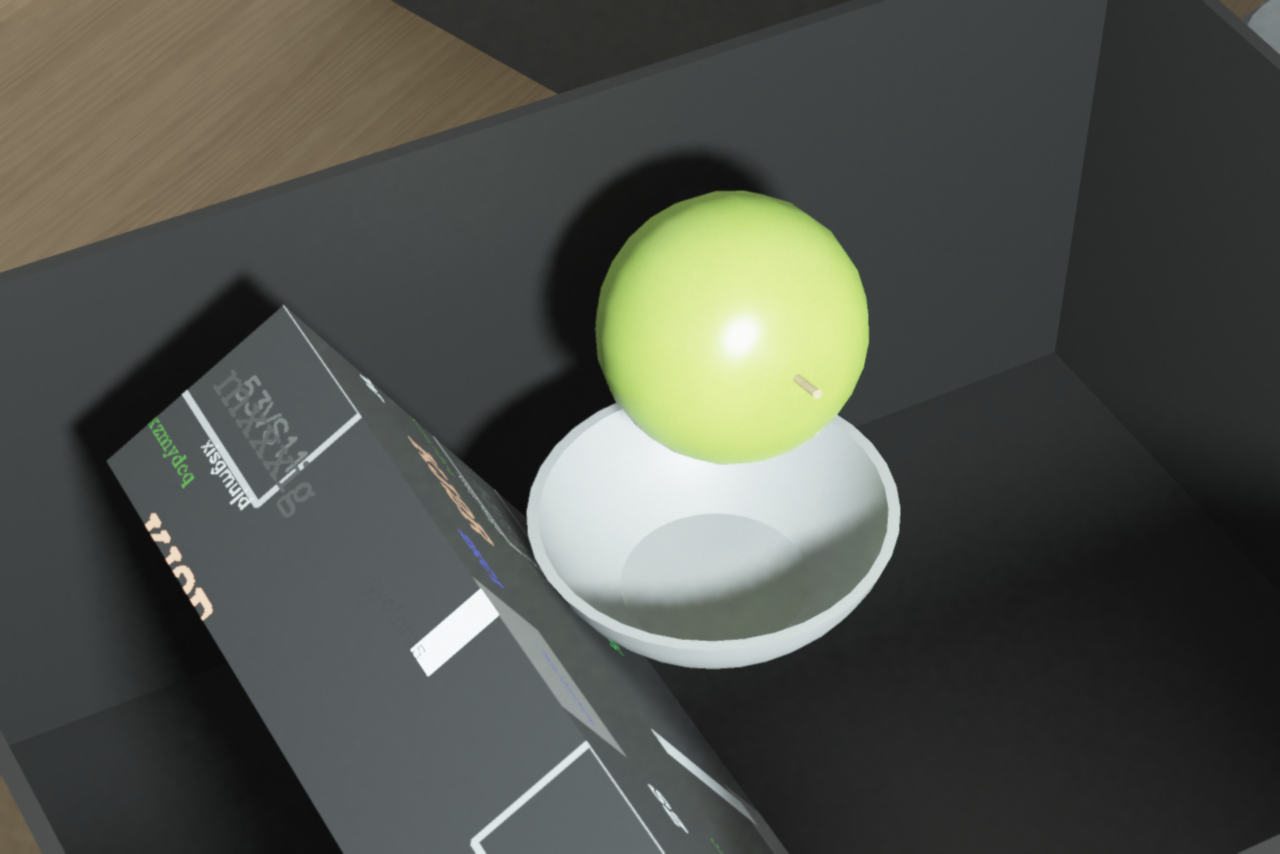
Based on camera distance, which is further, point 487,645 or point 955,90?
point 955,90

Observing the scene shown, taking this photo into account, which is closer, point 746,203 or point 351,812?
point 351,812

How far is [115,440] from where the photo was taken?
0.846 metres

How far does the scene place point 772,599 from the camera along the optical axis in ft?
2.800

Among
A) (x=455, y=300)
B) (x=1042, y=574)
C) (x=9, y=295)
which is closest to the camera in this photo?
(x=9, y=295)

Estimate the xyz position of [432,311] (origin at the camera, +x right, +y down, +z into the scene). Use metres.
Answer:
(-0.057, -0.032, 0.875)

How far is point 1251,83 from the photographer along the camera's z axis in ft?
2.888

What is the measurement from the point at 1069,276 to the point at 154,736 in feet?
1.059

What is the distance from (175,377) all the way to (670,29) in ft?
0.943

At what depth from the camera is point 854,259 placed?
3.117 feet

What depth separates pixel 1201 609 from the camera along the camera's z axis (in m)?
0.949

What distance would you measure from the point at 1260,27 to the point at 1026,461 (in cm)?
21.0

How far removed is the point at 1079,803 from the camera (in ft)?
2.932

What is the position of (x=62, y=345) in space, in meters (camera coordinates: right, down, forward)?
(-0.149, -0.021, 0.815)

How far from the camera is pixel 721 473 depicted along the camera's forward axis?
0.878 metres

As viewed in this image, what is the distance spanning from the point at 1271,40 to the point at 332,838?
0.451 metres

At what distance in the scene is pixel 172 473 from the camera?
30.86 inches
